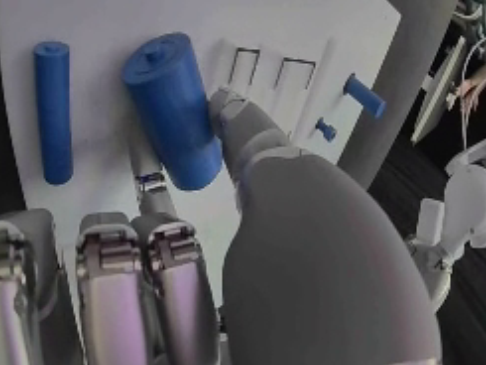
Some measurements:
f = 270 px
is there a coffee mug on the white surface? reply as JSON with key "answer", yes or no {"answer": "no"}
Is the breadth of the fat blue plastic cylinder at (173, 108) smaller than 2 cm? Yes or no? no
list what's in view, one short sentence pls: Several blue cylindrical parts, a white work surface, some white pieces, and a grey robot hand.
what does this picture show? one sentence A grey robotic hand is reaching around a thick blue cylinder on a white surface, with other blue and white parts nearby.
